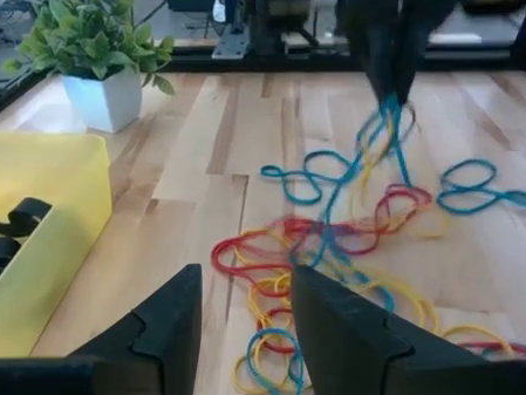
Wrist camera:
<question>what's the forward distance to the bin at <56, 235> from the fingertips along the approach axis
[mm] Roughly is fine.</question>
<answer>133</answer>
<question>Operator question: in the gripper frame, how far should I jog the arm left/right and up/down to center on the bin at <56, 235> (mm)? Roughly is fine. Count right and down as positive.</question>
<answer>(-113, 42)</answer>
